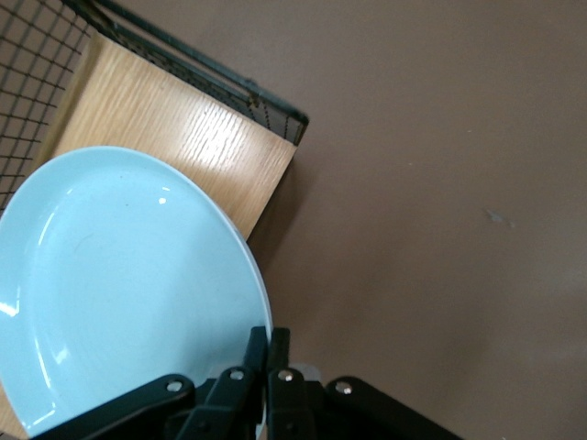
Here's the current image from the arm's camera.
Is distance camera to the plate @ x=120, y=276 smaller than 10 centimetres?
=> Nope
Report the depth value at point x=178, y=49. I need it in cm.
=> 16 centimetres
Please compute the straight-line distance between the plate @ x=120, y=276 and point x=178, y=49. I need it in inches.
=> 5 inches
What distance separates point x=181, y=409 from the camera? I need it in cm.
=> 11 centimetres
